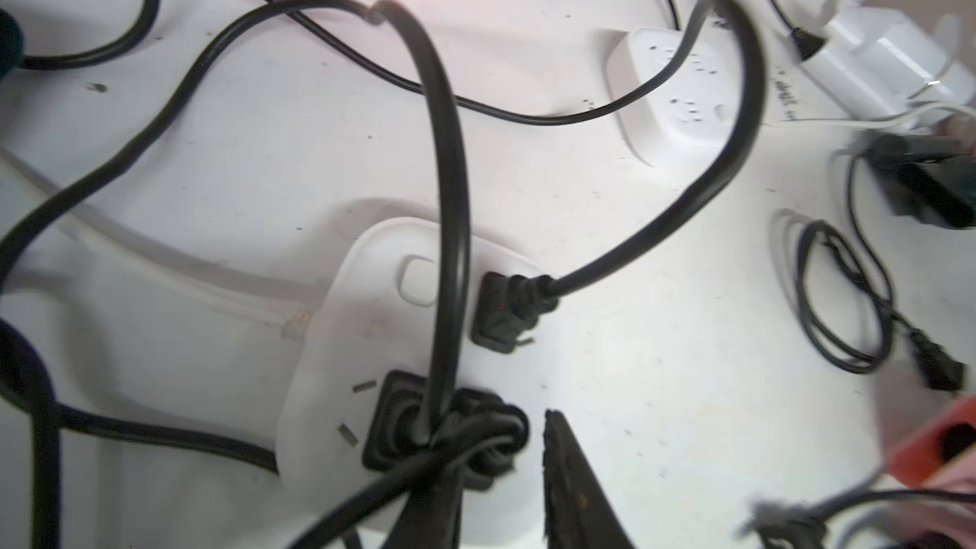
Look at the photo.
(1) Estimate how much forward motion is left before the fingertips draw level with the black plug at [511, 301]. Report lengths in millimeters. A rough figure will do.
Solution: ~39 millimetres
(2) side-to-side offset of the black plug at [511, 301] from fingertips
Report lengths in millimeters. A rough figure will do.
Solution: right by 3 millimetres
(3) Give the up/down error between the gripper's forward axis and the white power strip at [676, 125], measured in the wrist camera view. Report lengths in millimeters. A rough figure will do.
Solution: up by 36 millimetres
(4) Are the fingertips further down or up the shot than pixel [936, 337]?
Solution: down
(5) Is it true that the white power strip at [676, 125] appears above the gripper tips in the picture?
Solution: yes
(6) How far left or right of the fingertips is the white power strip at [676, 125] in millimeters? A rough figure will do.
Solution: right by 109 millimetres
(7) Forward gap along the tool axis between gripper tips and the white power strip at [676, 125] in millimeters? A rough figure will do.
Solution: ~169 millimetres
